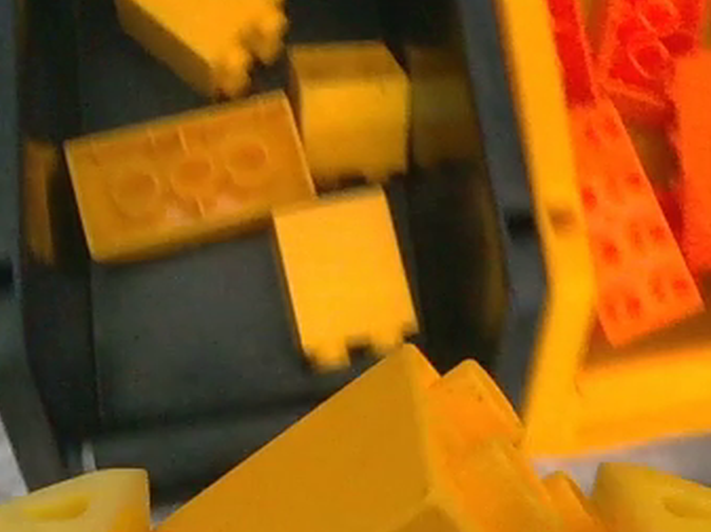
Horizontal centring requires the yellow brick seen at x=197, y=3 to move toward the right.
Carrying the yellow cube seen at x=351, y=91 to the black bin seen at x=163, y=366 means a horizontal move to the left in the frame.
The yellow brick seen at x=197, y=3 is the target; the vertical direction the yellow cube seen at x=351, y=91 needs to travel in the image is up.
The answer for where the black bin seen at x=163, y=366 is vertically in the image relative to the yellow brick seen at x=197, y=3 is down.
